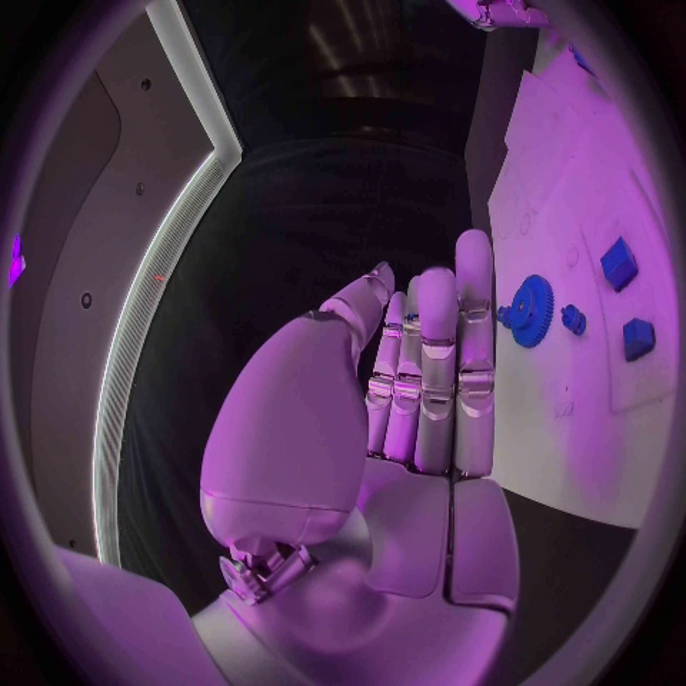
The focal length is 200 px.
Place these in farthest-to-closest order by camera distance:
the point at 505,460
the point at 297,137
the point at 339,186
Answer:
the point at 297,137 → the point at 339,186 → the point at 505,460

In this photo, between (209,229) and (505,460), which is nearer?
(505,460)

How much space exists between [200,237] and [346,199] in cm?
102.3

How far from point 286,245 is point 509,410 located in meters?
0.882

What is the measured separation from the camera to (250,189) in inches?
40.87

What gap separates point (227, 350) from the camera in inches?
28.68

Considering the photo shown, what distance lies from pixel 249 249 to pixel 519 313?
3.381 ft

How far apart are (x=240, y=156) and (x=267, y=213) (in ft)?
3.323

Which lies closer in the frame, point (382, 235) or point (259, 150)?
point (382, 235)

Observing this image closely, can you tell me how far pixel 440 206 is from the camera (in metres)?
0.689

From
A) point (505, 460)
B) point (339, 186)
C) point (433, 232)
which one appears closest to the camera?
point (505, 460)

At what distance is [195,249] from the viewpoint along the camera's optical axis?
101.1cm

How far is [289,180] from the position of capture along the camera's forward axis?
37.50 inches

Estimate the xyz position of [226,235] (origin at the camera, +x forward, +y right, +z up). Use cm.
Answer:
(95.1, -70.4, 51.4)

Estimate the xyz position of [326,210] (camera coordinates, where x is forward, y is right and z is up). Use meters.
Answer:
(0.808, -0.089, 0.487)

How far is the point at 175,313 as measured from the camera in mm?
883

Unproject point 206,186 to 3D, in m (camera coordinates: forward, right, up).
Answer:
(1.115, -1.110, 1.004)

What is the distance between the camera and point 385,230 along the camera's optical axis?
71.1 centimetres

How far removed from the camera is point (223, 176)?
1.206 m

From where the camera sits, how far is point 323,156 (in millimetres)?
951

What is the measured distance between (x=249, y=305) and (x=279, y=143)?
1188mm

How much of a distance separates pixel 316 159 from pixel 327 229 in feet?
1.750

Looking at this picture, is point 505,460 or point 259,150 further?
point 259,150
